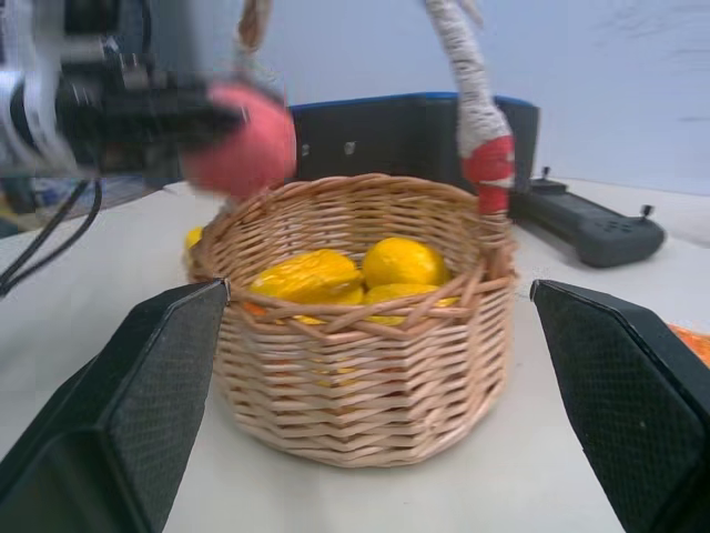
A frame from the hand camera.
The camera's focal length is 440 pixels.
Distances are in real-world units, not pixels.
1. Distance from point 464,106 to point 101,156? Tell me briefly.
Straight-line distance, point 101,156 to point 464,106: 17.8 centimetres.
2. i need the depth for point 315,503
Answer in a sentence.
From where the picture was taken, point 315,503 is about 20.8 centimetres away.
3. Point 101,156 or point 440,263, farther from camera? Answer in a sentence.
Given point 101,156 and point 440,263, the farther one from the lens is point 440,263.
